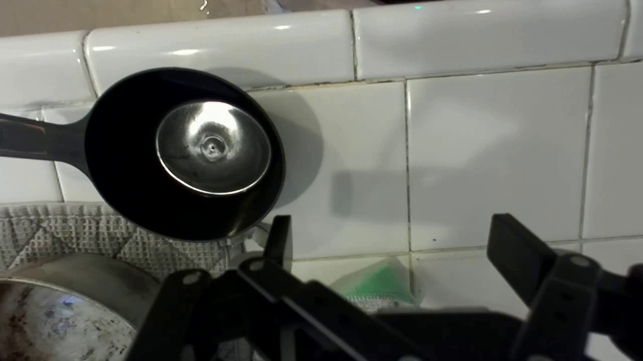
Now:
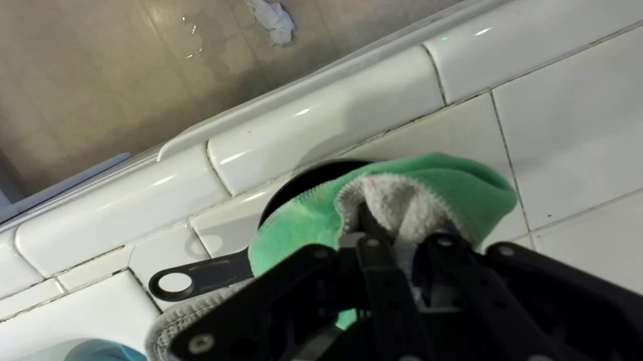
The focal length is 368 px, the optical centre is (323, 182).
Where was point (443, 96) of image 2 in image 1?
[355, 68]
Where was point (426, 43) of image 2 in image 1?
[354, 9]
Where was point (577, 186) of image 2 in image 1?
[469, 217]
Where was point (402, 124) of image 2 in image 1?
[305, 84]
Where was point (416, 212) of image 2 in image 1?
moved
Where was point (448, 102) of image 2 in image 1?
[359, 77]
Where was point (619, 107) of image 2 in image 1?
[530, 145]
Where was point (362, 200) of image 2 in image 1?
moved
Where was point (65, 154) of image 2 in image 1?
hidden
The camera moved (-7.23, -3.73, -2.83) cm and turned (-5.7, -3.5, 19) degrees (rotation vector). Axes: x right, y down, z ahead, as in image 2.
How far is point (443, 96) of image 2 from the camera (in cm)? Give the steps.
In image 1: (355, 68)
Lens distortion: small
With the camera's turn undone = (355, 68) rotated by (5.7, 3.5, -19) degrees = (332, 18)
Shift in x = 332 - 443 = -111 px
Pixels from centre = 332 - 323 = 9 px
Depth = (focal length * move right - pixels from centre * move ahead) / shift = (368 * (-7.23) - 9 * (-2.83)) / (-111) = (-2660.64 - (-25.47)) / (-111) = -2635.17 / (-111) = 23.7 cm
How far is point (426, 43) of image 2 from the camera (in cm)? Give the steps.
In image 1: (354, 9)
Lens distortion: small
With the camera's turn undone = (354, 9) rotated by (5.7, 3.5, -19) degrees = (311, -42)
Shift in x = 311 - 426 = -115 px
Pixels from centre = 311 - 323 = -12 px
Depth = (focal length * move right - pixels from centre * move ahead) / shift = (368 * (-7.23) - (-12) * (-2.83)) / (-115) = (-2660.64 - 33.96) / (-115) = -2694.6 / (-115) = 23.4 cm
